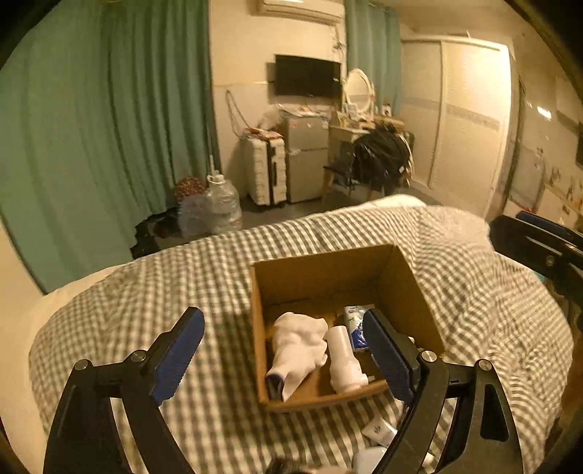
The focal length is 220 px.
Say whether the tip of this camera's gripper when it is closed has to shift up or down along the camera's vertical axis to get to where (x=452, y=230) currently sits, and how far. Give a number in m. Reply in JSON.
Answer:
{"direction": "up", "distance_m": 0.090}

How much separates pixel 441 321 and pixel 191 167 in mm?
2223

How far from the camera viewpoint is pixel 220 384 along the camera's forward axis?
0.777 feet

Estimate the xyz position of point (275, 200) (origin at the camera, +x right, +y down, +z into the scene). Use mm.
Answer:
(-62, -424, 1914)

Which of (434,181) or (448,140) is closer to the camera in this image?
(448,140)

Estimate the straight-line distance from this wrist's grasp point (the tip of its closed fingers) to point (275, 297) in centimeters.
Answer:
22.0

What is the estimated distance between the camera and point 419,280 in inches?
14.12

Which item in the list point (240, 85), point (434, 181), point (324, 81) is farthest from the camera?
point (434, 181)

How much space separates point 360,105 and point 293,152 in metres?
1.100

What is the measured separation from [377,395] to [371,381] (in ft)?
0.083

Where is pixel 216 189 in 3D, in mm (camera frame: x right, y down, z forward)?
(-450, -415, 1464)

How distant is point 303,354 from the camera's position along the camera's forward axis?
0.254m

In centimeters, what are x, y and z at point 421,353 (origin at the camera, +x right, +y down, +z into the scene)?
(5.3, 4.0, 6.8)

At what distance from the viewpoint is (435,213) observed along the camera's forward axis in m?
0.580

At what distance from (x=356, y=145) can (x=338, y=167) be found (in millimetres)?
303

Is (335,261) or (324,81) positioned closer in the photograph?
(335,261)

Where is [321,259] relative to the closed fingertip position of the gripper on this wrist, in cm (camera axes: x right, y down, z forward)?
(5.4, -2.1, 17.6)

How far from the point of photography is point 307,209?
1949 mm

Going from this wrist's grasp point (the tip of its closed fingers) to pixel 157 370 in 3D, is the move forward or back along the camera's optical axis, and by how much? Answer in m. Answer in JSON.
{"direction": "back", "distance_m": 0.068}

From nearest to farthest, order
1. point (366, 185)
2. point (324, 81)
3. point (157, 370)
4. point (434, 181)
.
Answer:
point (157, 370) < point (366, 185) < point (324, 81) < point (434, 181)

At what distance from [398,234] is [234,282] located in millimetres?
391

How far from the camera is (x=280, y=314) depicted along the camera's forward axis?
34.9cm

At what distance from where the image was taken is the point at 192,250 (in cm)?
44.1

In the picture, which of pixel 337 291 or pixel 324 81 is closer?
pixel 337 291

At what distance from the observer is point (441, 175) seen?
77.96 inches

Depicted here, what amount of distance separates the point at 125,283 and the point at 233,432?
0.321 meters

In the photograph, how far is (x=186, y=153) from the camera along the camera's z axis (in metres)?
1.856
